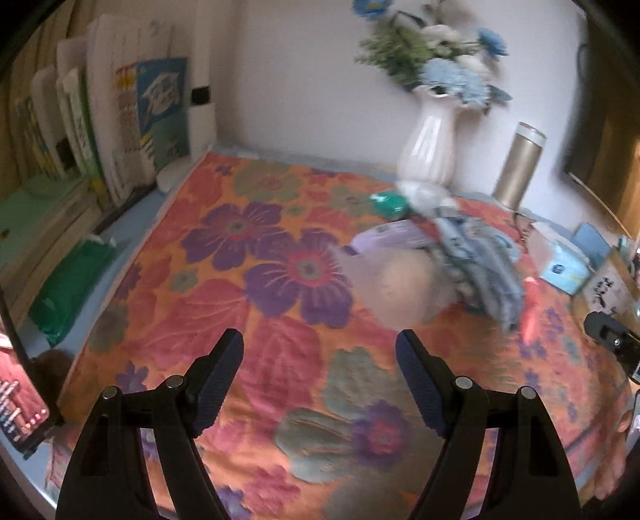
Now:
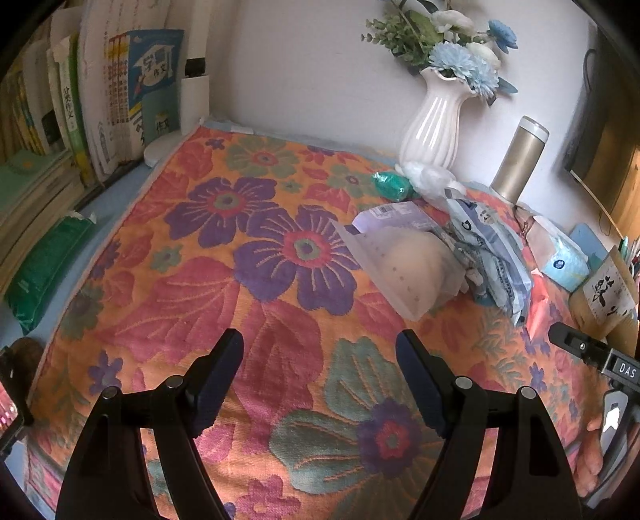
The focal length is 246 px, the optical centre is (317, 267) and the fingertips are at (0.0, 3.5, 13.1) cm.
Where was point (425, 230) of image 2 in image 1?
[417, 247]
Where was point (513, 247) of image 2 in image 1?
[502, 258]
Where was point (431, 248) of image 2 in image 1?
[422, 264]
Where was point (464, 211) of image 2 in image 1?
[452, 229]
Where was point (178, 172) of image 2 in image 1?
[190, 199]
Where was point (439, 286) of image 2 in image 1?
[430, 299]
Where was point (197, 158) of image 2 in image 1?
[207, 185]
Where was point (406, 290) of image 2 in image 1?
[397, 305]
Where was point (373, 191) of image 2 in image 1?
[372, 210]
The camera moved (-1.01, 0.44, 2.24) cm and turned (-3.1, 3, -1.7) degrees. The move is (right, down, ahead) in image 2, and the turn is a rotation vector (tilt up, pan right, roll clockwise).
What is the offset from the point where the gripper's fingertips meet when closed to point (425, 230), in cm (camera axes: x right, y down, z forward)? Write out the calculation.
In image 1: (417, 247)
Lens distortion: too large to triangulate
Depth by eye ≈ 21.0 cm
Right of the camera ≈ 10.0 cm
Down from the camera ≈ -3.4 cm
From the fingertips = (right, down, depth) − fingertips = (10.0, -3.4, 21.0) − (0.0, 3.5, 13.1) = (10.0, -6.9, 7.9) cm
Between the fingers? no
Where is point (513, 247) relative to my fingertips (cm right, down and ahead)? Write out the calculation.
In image 1: (502, 258)
Lens distortion: too large to triangulate
Depth by eye ≈ 15.2 cm
Right of the camera ≈ 15.8 cm
Down from the camera ≈ -1.6 cm
From the fingertips = (right, down, depth) − fingertips = (15.8, -1.6, 15.2) − (0.0, 3.5, 13.1) = (15.8, -5.1, 2.1) cm
Between the fingers? no
